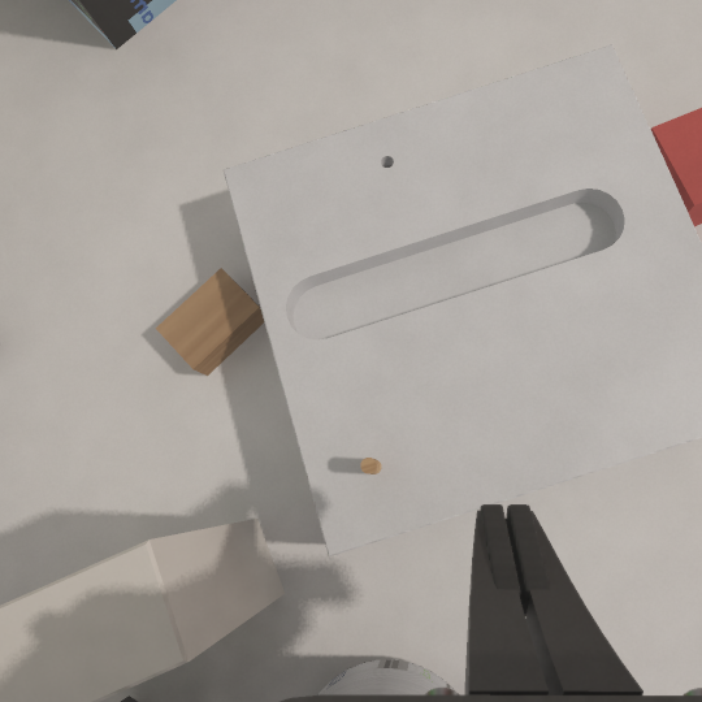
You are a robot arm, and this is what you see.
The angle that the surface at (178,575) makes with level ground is 90°.
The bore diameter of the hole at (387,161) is 0.2 inches.
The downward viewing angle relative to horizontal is 76°.
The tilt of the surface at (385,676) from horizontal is 90°.
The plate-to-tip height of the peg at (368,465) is 0.6 inches.
